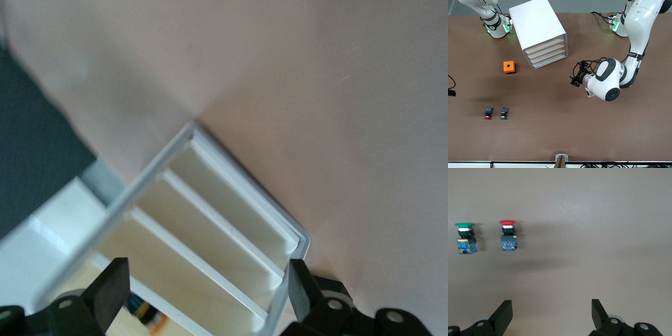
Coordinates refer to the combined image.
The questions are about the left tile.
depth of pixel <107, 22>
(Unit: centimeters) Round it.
The camera is 36 centimeters from pixel <107, 22>.
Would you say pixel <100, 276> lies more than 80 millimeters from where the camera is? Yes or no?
yes
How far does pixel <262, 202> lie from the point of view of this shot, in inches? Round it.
Approximately 17 inches.
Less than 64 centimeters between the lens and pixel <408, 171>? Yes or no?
yes
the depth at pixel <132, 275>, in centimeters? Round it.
Around 32 centimeters.
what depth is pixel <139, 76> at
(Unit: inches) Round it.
About 16 inches.
